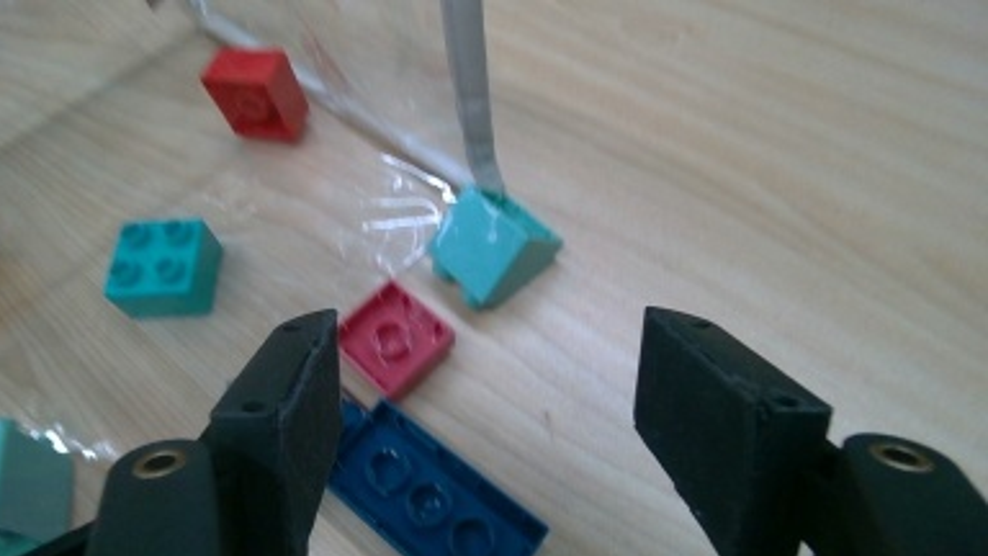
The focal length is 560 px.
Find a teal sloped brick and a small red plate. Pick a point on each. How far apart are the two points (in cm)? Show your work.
Teal sloped brick: at (495, 243), depth ≈ 18.8 cm
Small red plate: at (397, 338), depth ≈ 19.2 cm
Difference in the image plane ≈ 4.6 cm
Depth difference = 19.2 − 18.8 = 0.4 cm
Distance = √(difference in the image plane² + depth difference²) = √(4.6² + 0.4²) = 4.6 cm
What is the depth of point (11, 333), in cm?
21.2
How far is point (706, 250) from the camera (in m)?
0.211
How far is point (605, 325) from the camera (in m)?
0.199
